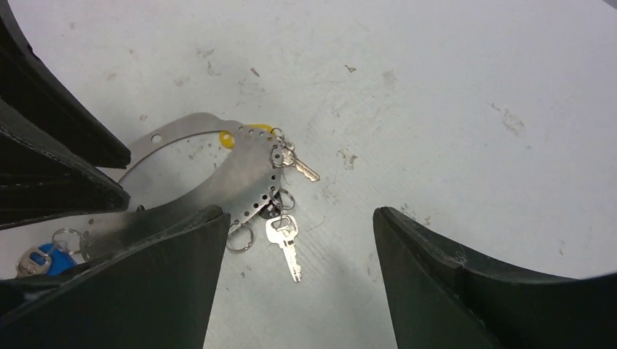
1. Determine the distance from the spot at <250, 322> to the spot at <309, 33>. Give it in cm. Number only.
27.1
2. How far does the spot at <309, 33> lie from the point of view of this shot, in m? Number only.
0.320
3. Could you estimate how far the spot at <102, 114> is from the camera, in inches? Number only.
11.1
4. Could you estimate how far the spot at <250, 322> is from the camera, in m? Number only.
0.228
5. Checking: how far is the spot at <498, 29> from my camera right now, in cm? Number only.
33.1
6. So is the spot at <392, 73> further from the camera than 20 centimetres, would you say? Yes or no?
yes
